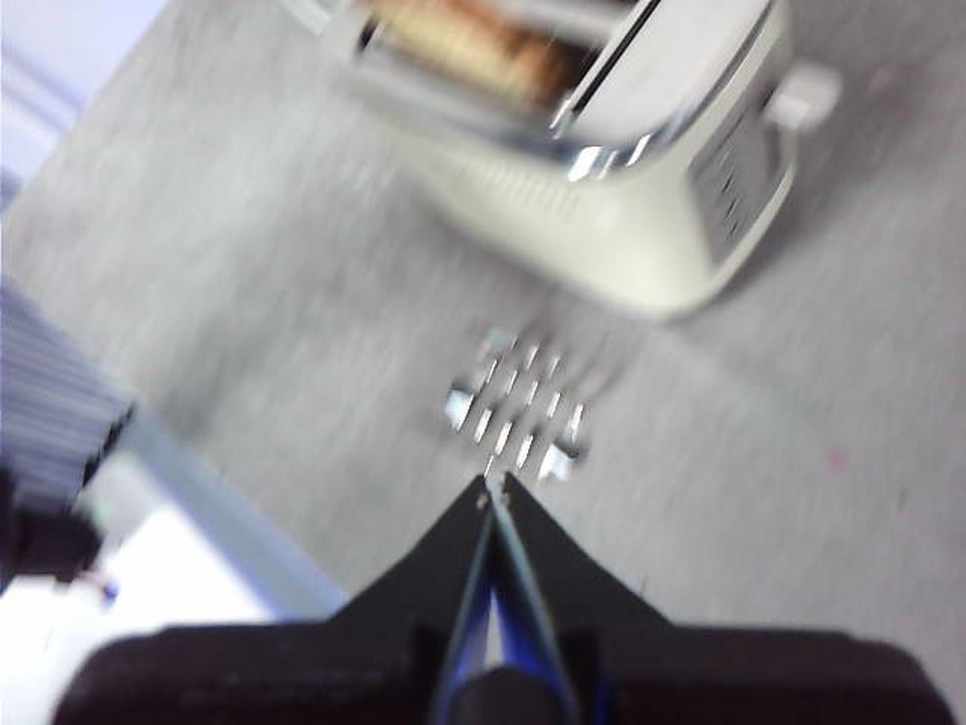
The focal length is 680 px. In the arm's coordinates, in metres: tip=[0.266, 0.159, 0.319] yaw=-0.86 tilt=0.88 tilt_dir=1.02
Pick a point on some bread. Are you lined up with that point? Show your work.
Bread: pixel (455, 38)
Going straight down, the gripper lands at: (677, 643)
Gap right in the picture ≈ -0.055 m
Gap up in the picture ≈ 0.258 m
Picture right, in the arm's axes = (cos(yaw), sin(yaw)) = (cos(-0.86), sin(-0.86)) = (0.652, -0.758)
Picture up, in the arm's axes = (-sin(yaw), cos(yaw)) = (0.758, 0.652)
Move = gap right × picture right + gap up × picture up = -0.055 × (0.652, -0.758) + 0.258 × (0.758, 0.652) = (0.160, 0.210) m
Goal = tip + move = (0.266, 0.159) + (0.160, 0.210) = (0.426, 0.369) m
Distance to move = √(0.160² + 0.210²) = 0.264 m
Lined up (within 0.02 m)? 0.264 ≥ 0.02, so no
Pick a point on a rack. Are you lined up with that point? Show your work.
Rack: pixel (516, 404)
Going straight down, the gripper lands at: (677, 643)
Gap right in the picture ≈ -0.091 m
Gap up in the picture ≈ 0.153 m
Picture right, in the arm's axes = (cos(yaw), sin(yaw)) = (cos(-0.86), sin(-0.86)) = (0.652, -0.758)
Picture up, in the arm's axes = (-sin(yaw), cos(yaw)) = (0.758, 0.652)
Move = gap right × picture right + gap up × picture up = -0.091 × (0.652, -0.758) + 0.153 × (0.758, 0.652) = (0.057, 0.169) m
Goal = tip + move = (0.266, 0.159) + (0.057, 0.169) = (0.323, 0.328) m
Distance to move = √(0.057² + 0.169²) = 0.178 m
Lined up (within 0.02 m)? 0.178 ≥ 0.02, so no
